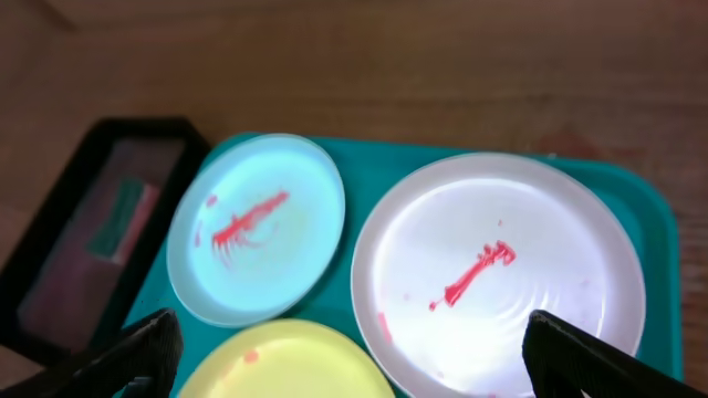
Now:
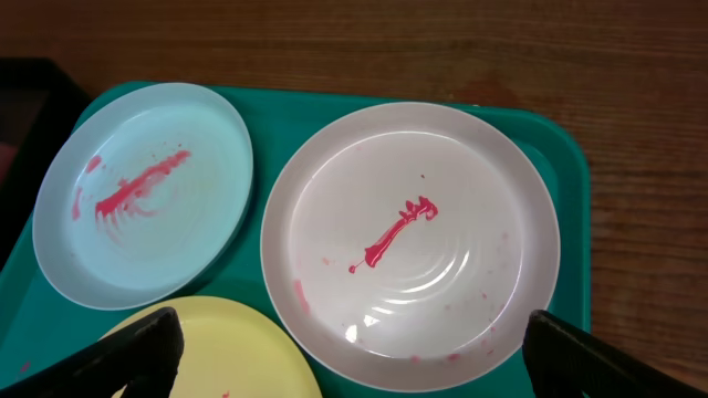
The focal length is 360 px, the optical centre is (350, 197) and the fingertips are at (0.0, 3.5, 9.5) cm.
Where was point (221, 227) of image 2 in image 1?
[315, 260]
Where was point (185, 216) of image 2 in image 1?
[285, 248]
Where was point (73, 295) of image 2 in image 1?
[195, 309]
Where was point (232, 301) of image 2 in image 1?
[325, 326]
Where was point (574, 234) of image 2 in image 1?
[662, 287]
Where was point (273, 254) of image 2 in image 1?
[361, 288]
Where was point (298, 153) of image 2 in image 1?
[385, 197]
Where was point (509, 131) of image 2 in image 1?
[589, 181]
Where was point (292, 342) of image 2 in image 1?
[378, 369]
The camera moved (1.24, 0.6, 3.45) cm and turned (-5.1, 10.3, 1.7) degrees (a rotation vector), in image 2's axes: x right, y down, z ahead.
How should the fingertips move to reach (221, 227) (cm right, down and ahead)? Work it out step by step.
In image 1: (315, 260)
Lens distortion: small
Without the rotation = (315, 260) rotated by (5.1, -10.3, -1.7) degrees = (250, 231)
Disparity in x = 250 − 221 = 29 px
Pixels from centre = 250 − 350 = -100 px
Depth = (focal length × move right − pixels from centre × move ahead) / disparity = (360 × 1.24 − (-100) × 3.45) / 29 = (446.4 − (-345)) / 29 = 791.4 / 29 = 27.3 cm
Right of the camera = (x − centre x) × depth / focal length = (221 − 350) × 27.3 / 360 = -9.8 cm
Down from the camera = (y − centre y) × depth / focal length = (227 − 197) × 27.3 / 360 = 2.3 cm
From the fingertips = (right, down, depth) − fingertips = (-9.8, 2.3, 27.3) − (0.0, 3.5, 9.5) = (-9.8, -1.2, 17.8) cm
Between the fingers? no
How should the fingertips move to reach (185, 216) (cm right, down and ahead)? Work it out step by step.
In image 1: (285, 248)
Lens distortion: small
Without the rotation = (285, 248) rotated by (5.1, -10.3, -1.7) degrees = (217, 220)
Disparity in x = 217 − 185 = 32 px
Pixels from centre = 217 − 350 = -133 px
Depth = (focal length × move right − pixels from centre × move ahead) / disparity = (360 × 1.24 − (-133) × 3.45) / 32 = (446.4 − (-458.85)) / 32 = 905.25 / 32 = 28.3 cm
Right of the camera = (x − centre x) × depth / focal length = (185 − 350) × 28.3 / 360 = -13.0 cm
Down from the camera = (y − centre y) × depth / focal length = (216 − 197) × 28.3 / 360 = 1.5 cm
From the fingertips = (right, down, depth) − fingertips = (-13.0, 1.5, 28.3) − (0.0, 3.5, 9.5) = (-13.0, -2.0, 18.8) cm
Between the fingers? no
